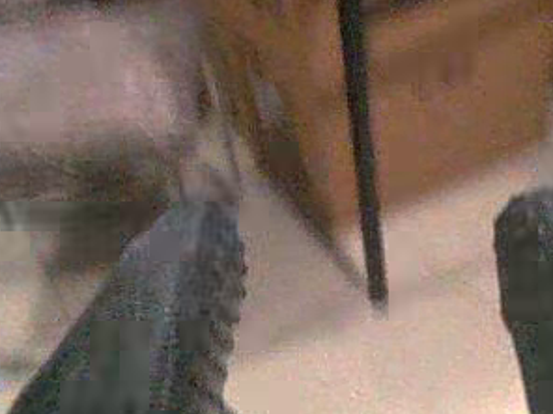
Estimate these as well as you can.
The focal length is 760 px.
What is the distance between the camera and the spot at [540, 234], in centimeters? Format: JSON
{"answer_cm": 8.7}
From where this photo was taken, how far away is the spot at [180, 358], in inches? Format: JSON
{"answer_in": 2.7}
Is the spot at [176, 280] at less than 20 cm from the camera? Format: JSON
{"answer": true}
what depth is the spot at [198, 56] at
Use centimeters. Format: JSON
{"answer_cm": 107.2}
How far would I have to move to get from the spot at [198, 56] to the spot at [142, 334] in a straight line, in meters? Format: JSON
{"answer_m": 1.030}
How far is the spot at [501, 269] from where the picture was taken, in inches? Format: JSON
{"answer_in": 3.8}
